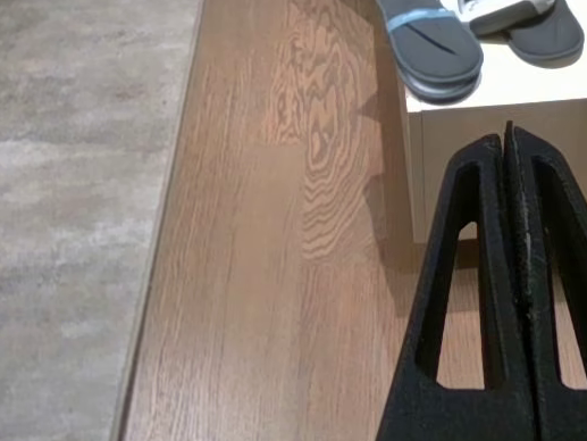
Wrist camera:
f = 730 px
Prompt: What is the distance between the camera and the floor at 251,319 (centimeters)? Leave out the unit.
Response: 128.6

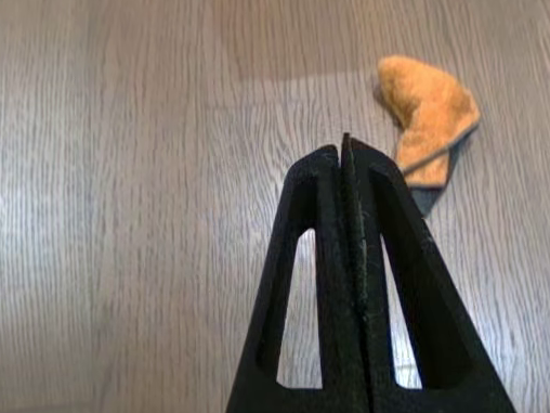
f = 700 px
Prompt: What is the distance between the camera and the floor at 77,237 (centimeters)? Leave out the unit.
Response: 71.9

